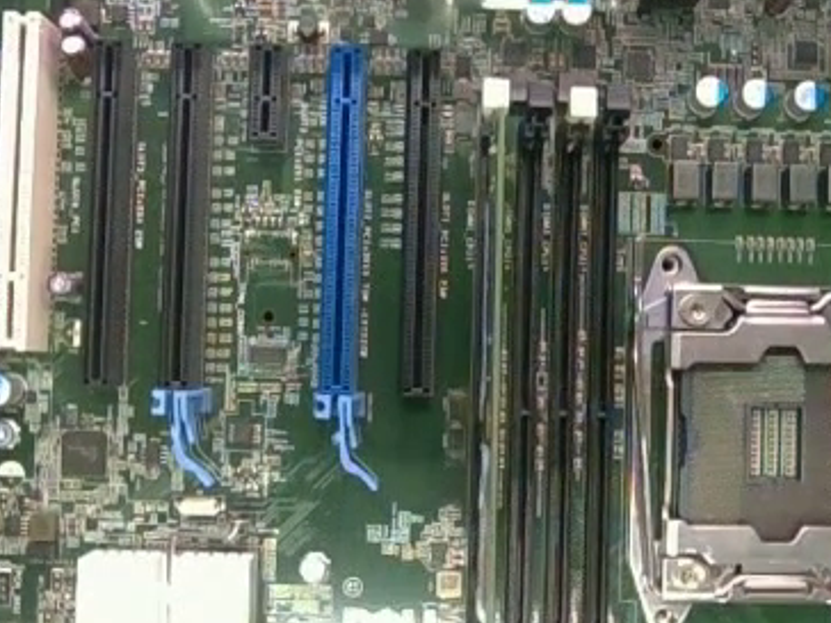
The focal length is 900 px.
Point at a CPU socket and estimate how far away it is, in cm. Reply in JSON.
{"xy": [775, 480], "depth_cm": 23.8}
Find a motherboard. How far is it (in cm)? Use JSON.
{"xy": [537, 268], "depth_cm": 23.9}
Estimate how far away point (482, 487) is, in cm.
23.8
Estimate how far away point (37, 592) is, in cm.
23.5
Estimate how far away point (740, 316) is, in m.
0.235
